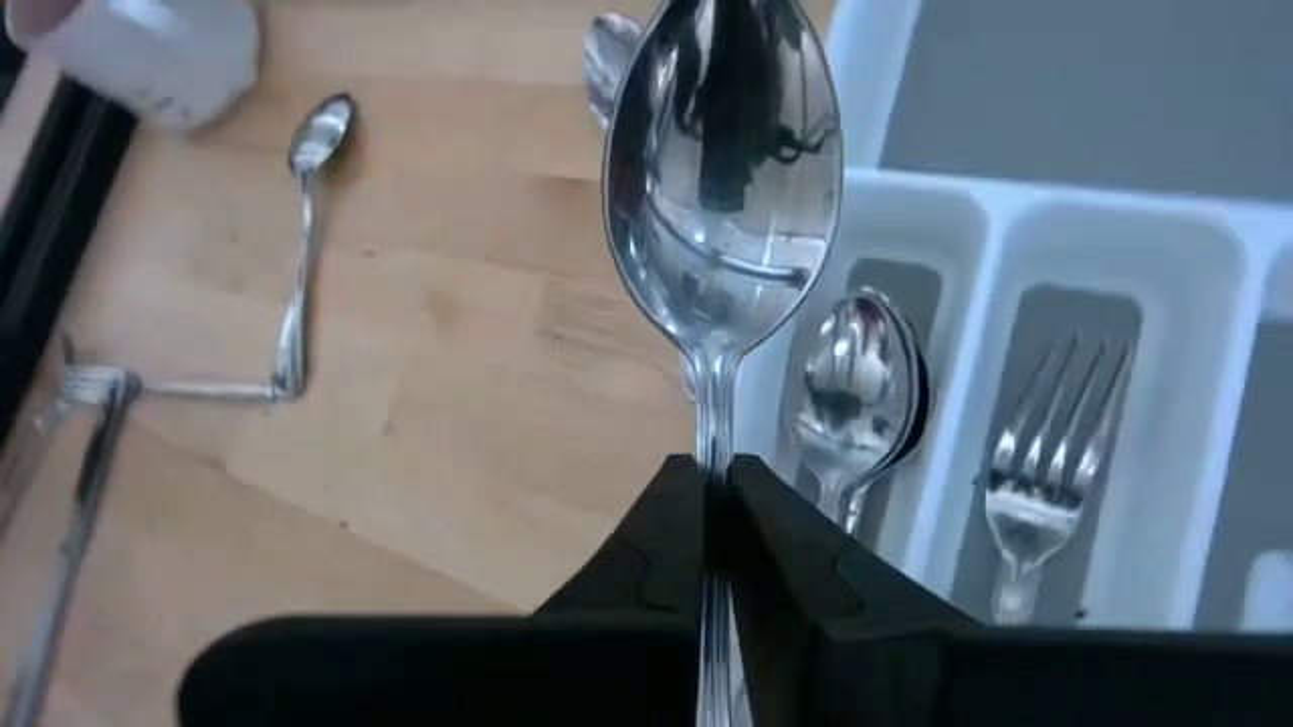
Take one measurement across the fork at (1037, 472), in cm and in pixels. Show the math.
Actual span ≈ 3.0 cm
Opposite edges: (992, 452), (1085, 495)
Span in pixels = √((1085 - 992)² + (495 - 452)²) = 102 px
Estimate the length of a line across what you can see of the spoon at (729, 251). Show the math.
Actual span ≈ 3.5 cm
Opposite edges: (611, 251), (827, 251)
Span in pixels = 827 - 611 = 216 px
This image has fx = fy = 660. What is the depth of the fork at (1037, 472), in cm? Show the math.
Depth = focal length × actual span / span in pixels = 660 × 3.0 / 102 = 19.4 cm
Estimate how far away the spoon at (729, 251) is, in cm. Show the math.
Depth = focal length × actual span / span in pixels = 660 × 3.5 / 216 = 10.7 cm
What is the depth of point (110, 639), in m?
0.358
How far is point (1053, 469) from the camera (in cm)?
19.9
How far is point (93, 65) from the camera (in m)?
0.364
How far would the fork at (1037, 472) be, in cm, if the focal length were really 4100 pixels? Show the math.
Depth = focal length × actual span / span in pixels = 4100 × 3.0 / 102 = 120.6 cm
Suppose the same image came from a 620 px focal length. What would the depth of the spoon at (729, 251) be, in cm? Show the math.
Depth = focal length × actual span / span in pixels = 620 × 3.5 / 216 = 10.0 cm
